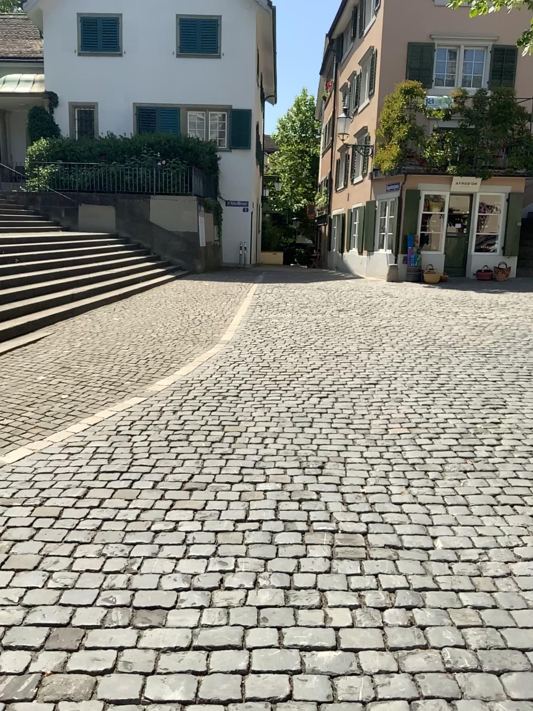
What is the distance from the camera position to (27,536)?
10.2ft

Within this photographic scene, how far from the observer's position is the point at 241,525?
10.5ft

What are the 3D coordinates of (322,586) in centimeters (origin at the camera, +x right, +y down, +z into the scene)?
(24, 105, 266)

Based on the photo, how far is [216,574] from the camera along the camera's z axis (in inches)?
109

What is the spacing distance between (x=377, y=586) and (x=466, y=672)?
574 mm

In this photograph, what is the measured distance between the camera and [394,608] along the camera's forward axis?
2514 mm

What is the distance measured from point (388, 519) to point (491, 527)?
21.3 inches

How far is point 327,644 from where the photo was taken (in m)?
2.29

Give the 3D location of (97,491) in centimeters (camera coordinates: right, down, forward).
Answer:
(-102, 83, 354)

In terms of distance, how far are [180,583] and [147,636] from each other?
363 mm

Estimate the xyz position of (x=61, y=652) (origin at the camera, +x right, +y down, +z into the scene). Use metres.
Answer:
(-0.78, 1.13, 2.24)

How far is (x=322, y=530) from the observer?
124 inches

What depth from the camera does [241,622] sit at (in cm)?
242

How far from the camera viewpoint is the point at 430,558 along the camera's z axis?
2.89 meters

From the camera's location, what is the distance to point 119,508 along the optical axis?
3354 millimetres
